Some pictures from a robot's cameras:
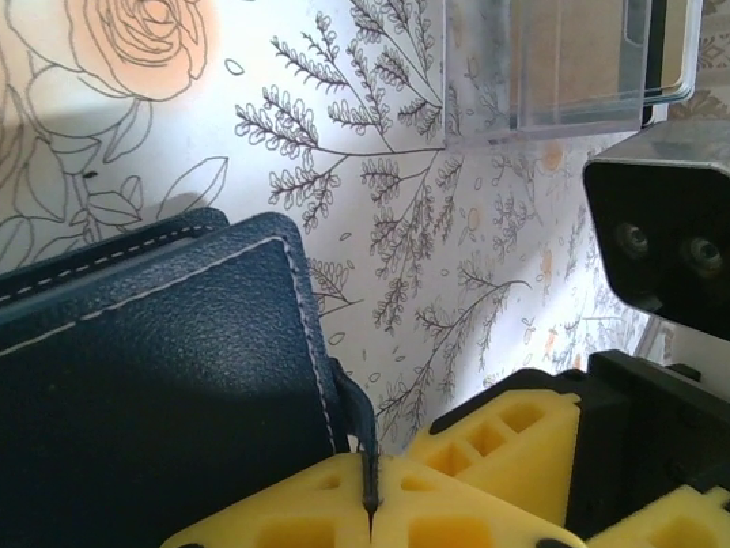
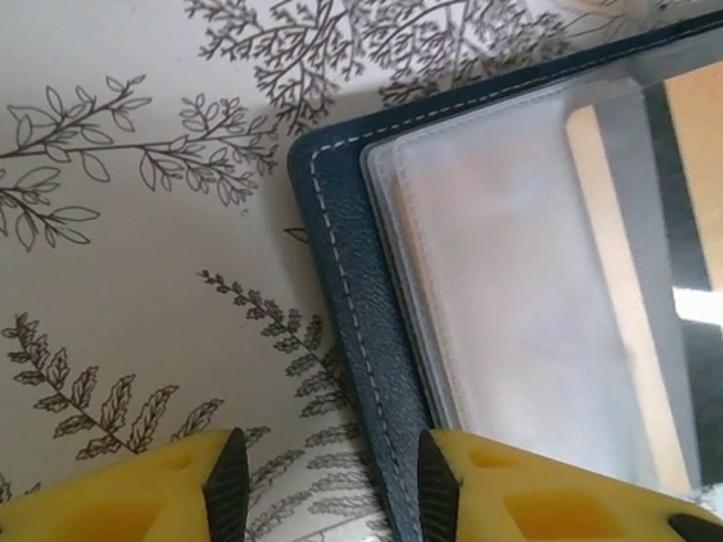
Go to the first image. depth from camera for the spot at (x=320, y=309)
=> Roughly 13.6 cm from the viewpoint.
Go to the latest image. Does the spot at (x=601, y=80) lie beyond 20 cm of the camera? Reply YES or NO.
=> NO
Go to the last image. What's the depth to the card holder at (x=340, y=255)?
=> Approximately 10.1 cm.
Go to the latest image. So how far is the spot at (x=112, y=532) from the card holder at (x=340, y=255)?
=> About 5.2 cm, straight-line.
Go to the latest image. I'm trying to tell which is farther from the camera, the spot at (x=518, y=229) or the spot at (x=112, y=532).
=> That's the spot at (x=518, y=229).
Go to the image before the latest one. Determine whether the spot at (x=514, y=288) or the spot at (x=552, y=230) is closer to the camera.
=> I'd say the spot at (x=514, y=288).
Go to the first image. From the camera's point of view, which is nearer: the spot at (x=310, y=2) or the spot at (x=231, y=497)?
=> The nearer one is the spot at (x=231, y=497).
